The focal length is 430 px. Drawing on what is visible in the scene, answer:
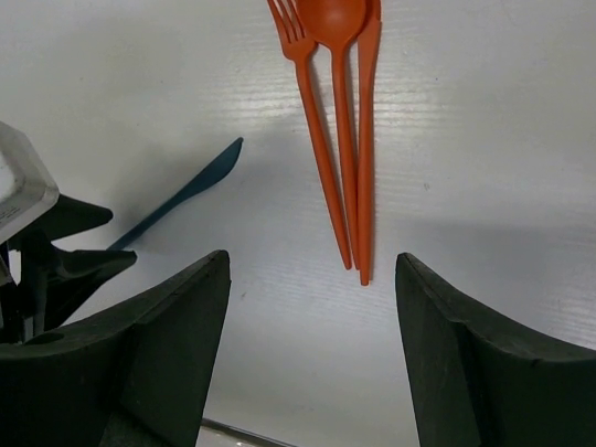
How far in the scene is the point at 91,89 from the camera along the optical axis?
0.336m

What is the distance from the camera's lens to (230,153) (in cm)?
29.3

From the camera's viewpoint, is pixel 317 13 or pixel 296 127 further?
pixel 296 127

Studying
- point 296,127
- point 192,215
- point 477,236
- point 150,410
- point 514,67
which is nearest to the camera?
point 150,410

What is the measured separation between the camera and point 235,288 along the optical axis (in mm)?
313

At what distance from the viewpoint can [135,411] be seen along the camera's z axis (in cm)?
8.1

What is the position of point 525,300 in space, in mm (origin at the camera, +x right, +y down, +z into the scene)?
(125, 42, 230)

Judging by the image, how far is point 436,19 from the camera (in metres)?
0.221

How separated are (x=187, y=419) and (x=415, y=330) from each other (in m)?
0.061

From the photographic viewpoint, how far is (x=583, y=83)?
198 mm

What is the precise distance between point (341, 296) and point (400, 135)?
0.108 metres

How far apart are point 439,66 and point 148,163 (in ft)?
0.707

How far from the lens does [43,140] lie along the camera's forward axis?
36.9cm

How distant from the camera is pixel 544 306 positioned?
226mm

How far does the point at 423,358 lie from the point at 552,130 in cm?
16.5

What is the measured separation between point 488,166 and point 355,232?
0.085 meters

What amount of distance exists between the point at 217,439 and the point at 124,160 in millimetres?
227

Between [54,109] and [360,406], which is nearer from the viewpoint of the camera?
[360,406]

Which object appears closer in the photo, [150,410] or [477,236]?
[150,410]

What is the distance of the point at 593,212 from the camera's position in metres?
0.207

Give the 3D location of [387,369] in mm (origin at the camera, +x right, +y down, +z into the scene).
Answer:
(57, 92, 274)

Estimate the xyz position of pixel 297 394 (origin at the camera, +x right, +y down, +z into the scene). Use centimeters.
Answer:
(0.0, 12.0, 30.8)

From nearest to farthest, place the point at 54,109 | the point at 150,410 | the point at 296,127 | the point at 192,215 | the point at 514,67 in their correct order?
1. the point at 150,410
2. the point at 514,67
3. the point at 296,127
4. the point at 192,215
5. the point at 54,109
